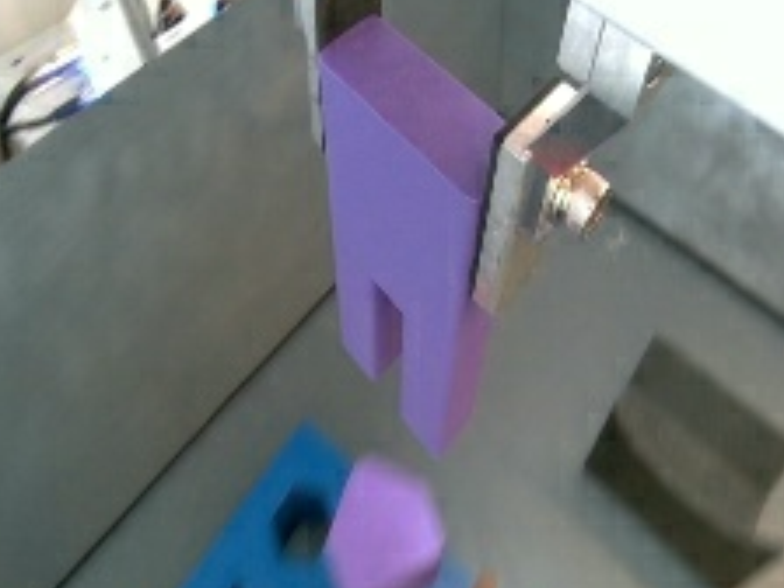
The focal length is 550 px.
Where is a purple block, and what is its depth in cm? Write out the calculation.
Pixel: (383, 547)
Opposite edges: (331, 539), (434, 574)
Size in the image = sqrt((434 - 331)^2 + (574 - 539)^2) = 109 px
True size: about 5.3 cm
Depth = focal length * true size / size in the image = 550 * 5.3 / 109 = 26.7 cm
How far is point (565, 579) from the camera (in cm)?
41.0
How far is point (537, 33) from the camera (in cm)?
62.2
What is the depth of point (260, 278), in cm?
48.8
